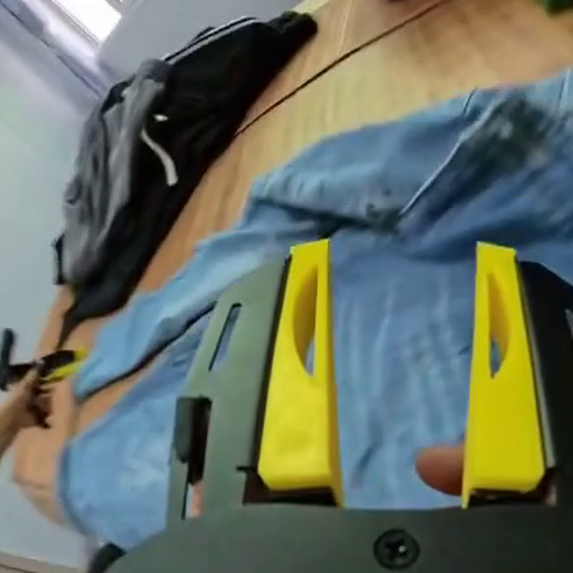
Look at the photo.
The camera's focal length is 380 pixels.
So how far away from us is pixel 539,226 in this picture? No need to be exact.
=> About 20 centimeters.
In terms of distance from the camera, by what margin does pixel 199,168 exceed pixel 366,456? No need to be exact.
=> About 55 centimeters.
If you measured from the camera, would pixel 108,475 or pixel 347,255 be closer?
=> Pixel 347,255.
depth from camera for pixel 505,430
No need to be exact.
=> About 6 centimeters.
How far from the camera would you say pixel 123,385 is? No need to be exact.
=> About 63 centimeters.
